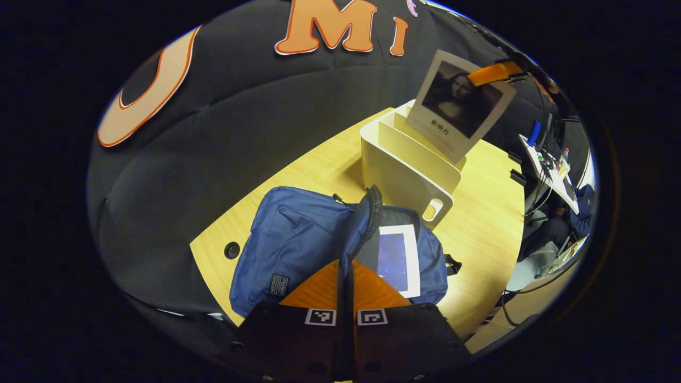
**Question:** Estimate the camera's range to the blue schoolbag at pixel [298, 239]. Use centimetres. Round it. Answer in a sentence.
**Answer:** The blue schoolbag at pixel [298, 239] sits 30 cm from the camera.

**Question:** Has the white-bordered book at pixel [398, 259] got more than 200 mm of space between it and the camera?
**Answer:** Yes.

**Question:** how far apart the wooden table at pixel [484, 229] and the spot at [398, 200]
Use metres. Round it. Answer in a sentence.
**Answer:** The wooden table at pixel [484, 229] and the spot at [398, 200] sit about 0.29 m from each other.

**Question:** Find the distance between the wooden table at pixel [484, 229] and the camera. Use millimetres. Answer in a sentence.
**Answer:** Measured from the camera, the wooden table at pixel [484, 229] is 345 mm away.

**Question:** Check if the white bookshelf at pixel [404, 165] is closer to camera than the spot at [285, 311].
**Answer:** No.

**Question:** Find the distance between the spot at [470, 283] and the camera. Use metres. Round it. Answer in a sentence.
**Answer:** The distance from the camera to the spot at [470, 283] is 0.26 m.

